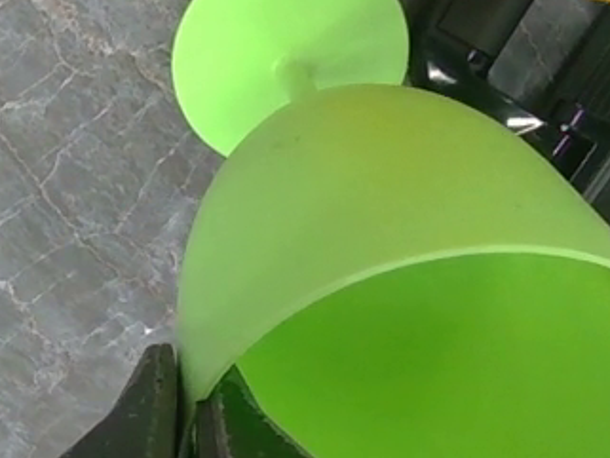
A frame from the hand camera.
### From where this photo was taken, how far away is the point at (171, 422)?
About 105 millimeters from the camera.

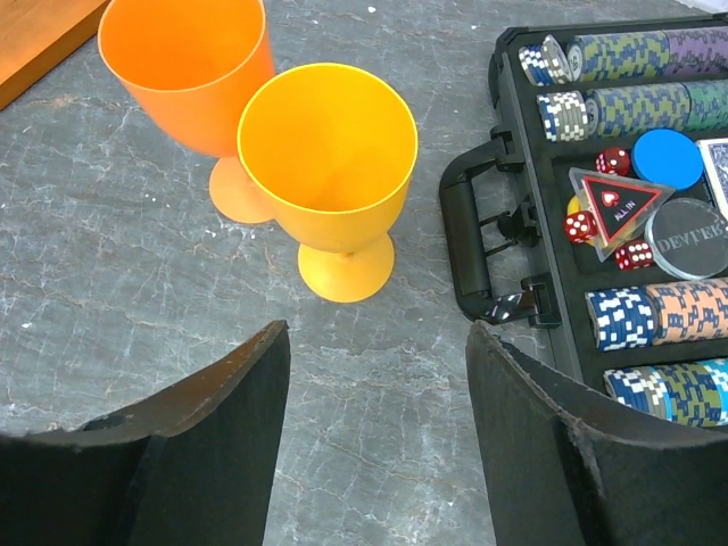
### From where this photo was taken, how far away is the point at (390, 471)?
About 335 millimeters from the camera.

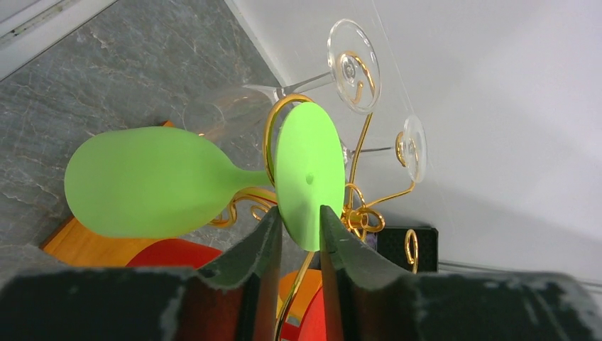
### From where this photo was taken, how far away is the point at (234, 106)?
About 558 millimeters from the camera.

